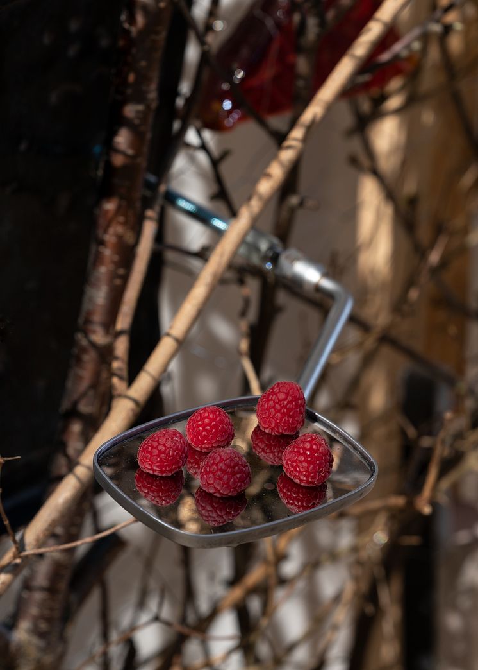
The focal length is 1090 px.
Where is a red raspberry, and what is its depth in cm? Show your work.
Pixel: (225, 472)
Edges: (199, 476), (250, 468)
Span in pixels = √((250 − 199)² + (476 − 468)²) = 52 px
True span ≈ 2.1 cm
Distance = focal length × true span ÷ span in pixels = 1090 × 2.1 ÷ 52 = 44.0 cm
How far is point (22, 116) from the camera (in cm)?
60.8
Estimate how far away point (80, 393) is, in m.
0.641
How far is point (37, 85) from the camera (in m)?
0.619
